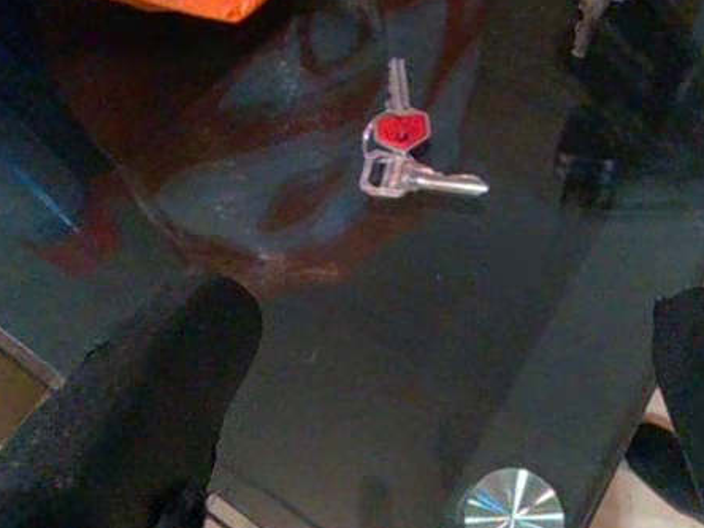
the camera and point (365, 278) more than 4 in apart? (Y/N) Y.
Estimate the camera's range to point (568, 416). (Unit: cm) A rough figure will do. Roughly 20 cm.
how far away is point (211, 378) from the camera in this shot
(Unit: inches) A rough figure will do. Roughly 3 in.
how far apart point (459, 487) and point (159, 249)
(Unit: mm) Roughly 137 mm.
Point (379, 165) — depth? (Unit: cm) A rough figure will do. Roughly 24 cm.
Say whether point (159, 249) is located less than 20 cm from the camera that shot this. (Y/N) N.
